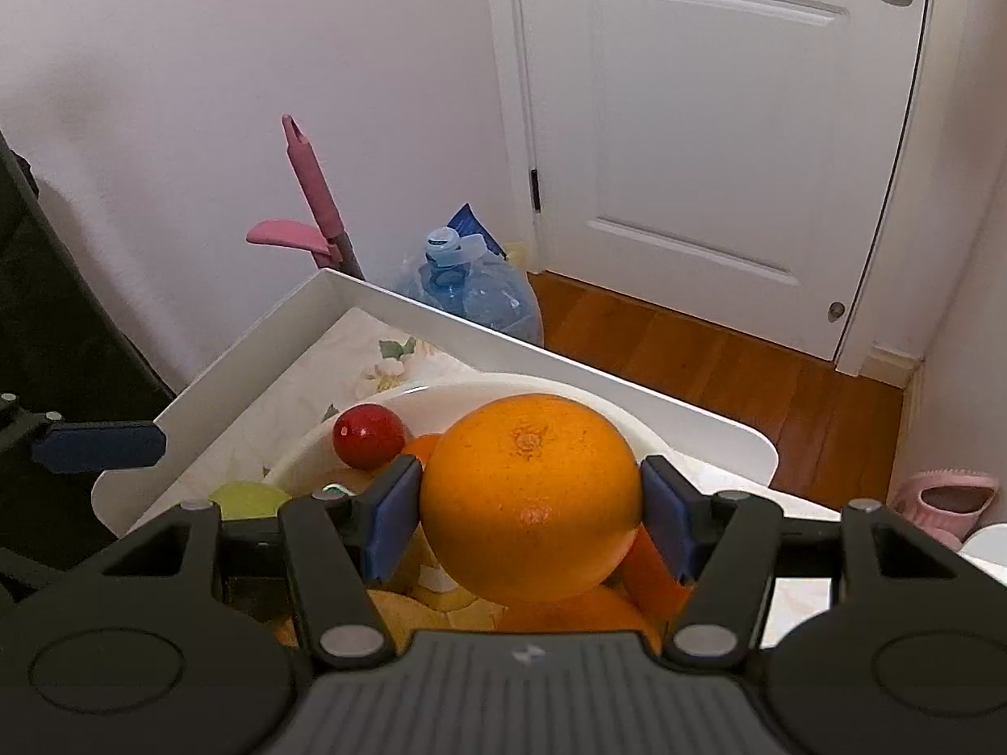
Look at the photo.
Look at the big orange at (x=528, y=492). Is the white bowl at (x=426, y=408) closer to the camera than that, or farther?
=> Farther.
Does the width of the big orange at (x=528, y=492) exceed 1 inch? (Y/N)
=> Y.
